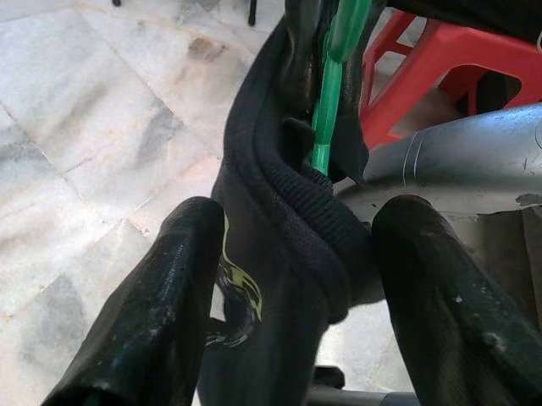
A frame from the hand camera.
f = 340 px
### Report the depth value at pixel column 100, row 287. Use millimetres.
744 millimetres

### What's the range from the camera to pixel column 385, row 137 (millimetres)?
857 millimetres

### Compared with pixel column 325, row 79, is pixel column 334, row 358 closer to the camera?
no

